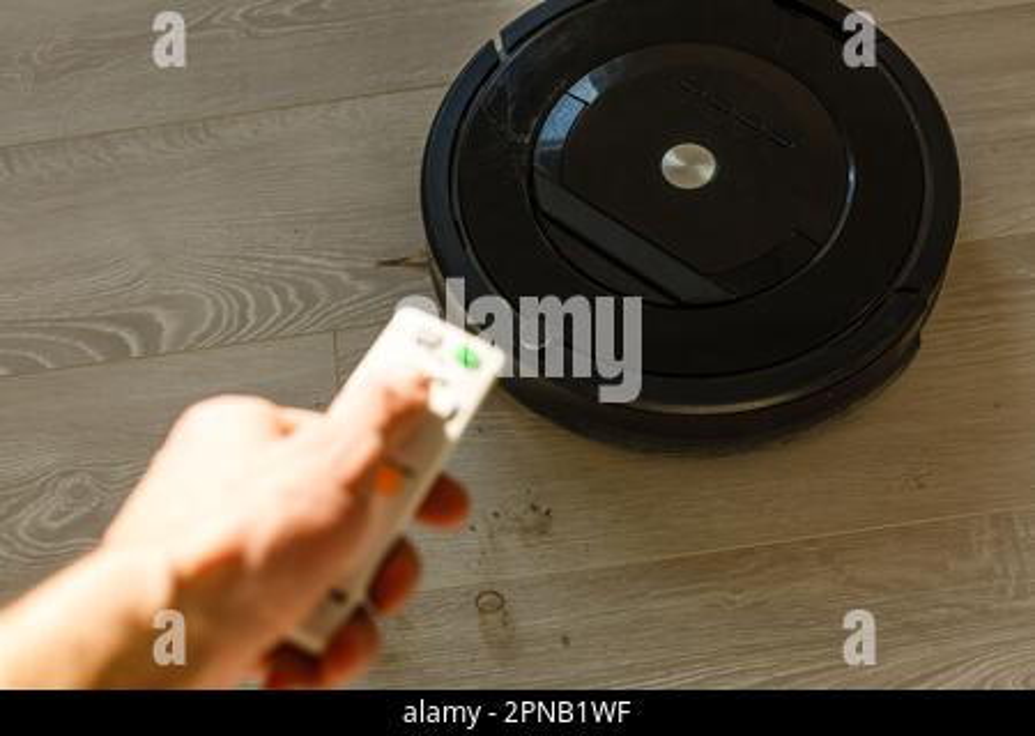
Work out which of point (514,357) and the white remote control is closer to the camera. the white remote control
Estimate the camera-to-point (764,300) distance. approx. 898 mm
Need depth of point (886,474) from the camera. approx. 914 mm
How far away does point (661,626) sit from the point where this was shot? approx. 887 mm
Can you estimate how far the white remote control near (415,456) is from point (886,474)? approx. 301 mm
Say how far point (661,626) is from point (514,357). approx. 137 mm
